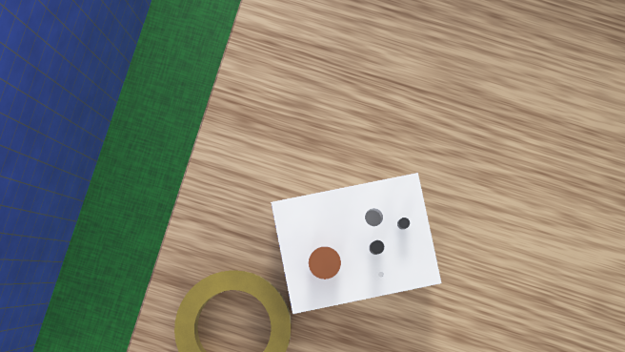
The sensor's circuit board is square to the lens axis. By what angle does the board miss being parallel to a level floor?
7°

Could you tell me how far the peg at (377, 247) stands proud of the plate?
3 cm

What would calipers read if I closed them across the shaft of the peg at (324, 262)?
3 cm

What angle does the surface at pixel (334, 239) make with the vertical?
90°

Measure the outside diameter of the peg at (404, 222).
1 cm

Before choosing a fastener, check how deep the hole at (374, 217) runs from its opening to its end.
3 cm

